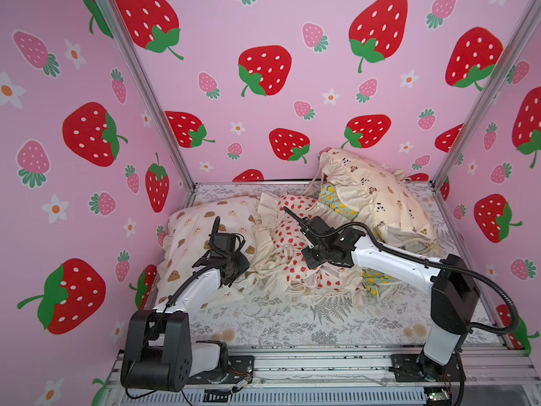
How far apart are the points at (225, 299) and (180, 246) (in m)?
0.254
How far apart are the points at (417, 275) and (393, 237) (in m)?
0.442
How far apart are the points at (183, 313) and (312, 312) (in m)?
0.509
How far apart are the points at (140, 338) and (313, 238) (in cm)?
41.0
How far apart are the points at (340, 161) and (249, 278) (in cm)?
57.0
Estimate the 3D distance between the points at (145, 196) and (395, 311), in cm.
96.1
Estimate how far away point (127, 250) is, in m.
0.818
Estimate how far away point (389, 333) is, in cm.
82.4
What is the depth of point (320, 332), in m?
0.824
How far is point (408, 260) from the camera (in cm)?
51.2
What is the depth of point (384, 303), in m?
0.884
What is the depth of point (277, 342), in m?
0.807
